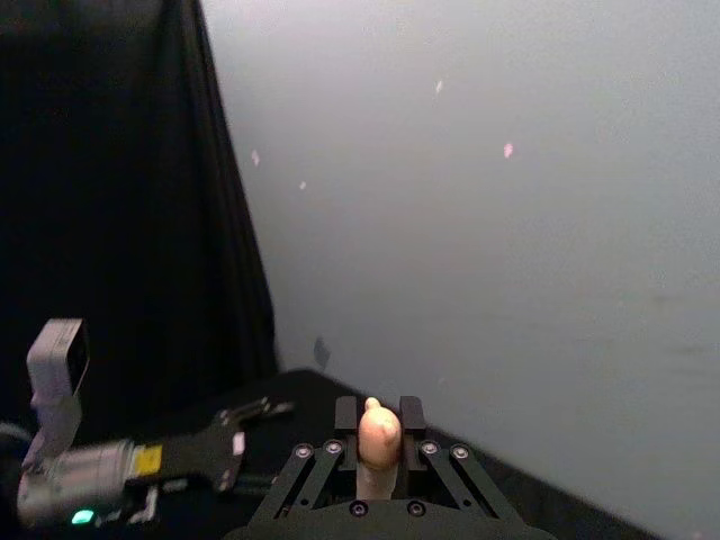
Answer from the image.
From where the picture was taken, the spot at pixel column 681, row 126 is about 12 inches away.
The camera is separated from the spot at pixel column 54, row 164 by 33 inches.
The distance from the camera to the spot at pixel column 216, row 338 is 41 inches.
